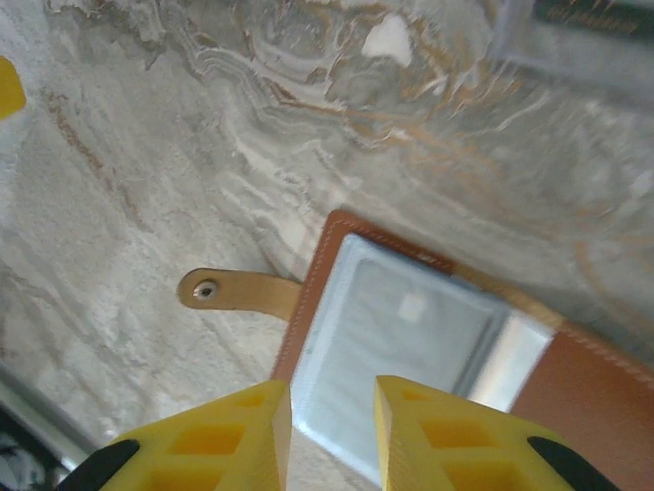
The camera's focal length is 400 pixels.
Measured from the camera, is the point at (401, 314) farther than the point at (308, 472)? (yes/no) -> No
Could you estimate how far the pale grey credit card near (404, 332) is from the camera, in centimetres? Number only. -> 16.1
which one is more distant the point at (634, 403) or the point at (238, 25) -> point at (238, 25)
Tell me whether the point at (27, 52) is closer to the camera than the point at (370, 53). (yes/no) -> No
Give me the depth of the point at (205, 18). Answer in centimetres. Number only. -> 19.5
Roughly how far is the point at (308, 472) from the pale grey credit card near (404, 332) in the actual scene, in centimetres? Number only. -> 10.4
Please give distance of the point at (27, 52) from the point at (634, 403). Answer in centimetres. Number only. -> 36.3
